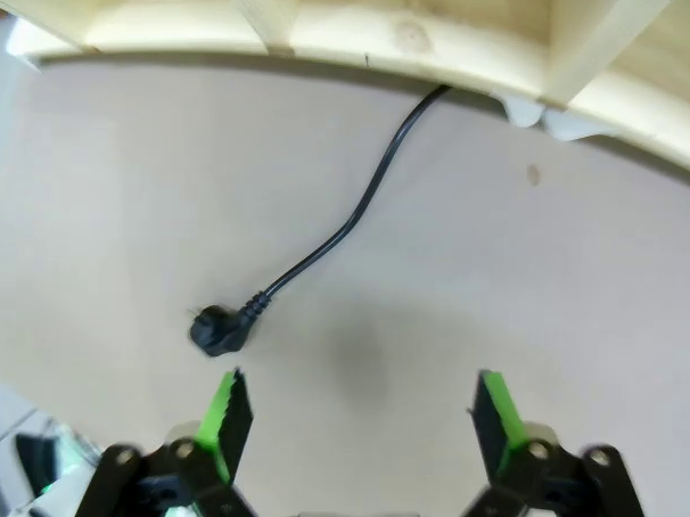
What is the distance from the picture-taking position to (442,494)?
0.301m

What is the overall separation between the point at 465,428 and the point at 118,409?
12.82 inches

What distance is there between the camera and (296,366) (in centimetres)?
31.9

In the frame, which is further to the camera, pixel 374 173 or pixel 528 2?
pixel 374 173

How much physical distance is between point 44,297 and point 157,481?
401 millimetres

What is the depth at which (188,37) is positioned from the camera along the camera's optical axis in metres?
0.261

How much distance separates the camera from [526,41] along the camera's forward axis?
223 mm

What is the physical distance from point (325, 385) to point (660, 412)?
0.994ft

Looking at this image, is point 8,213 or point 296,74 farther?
point 8,213

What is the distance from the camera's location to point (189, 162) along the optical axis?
333 millimetres

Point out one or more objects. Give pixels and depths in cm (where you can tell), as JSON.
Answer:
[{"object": "thin black cable", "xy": [375, 182]}, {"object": "table", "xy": [549, 313], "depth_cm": 28.9}]

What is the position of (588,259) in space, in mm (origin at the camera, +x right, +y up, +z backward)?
(190, 0, -284)

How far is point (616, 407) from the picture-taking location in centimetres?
27.8

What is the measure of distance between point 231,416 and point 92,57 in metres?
0.433

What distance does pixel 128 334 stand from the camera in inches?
13.61

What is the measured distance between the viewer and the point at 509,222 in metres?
0.294

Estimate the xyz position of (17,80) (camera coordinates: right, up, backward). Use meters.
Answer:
(-0.425, 0.234, -0.376)

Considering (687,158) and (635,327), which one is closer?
(687,158)
